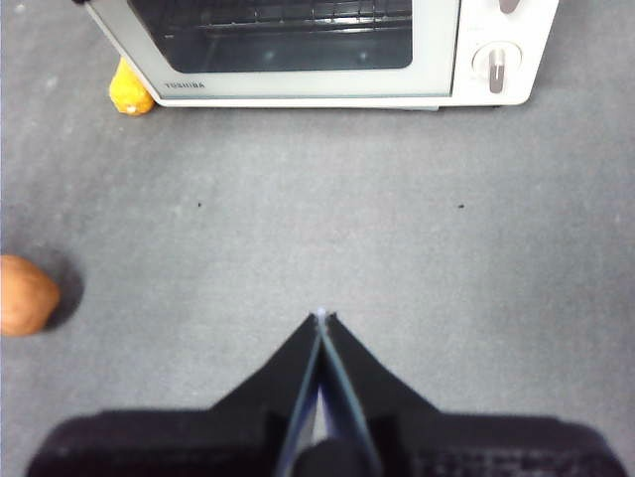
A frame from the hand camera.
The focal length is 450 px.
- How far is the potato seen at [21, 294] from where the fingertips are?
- 35.1 centimetres
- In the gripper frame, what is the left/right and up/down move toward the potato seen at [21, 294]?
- left by 25.4 centimetres, then down by 10.8 centimetres
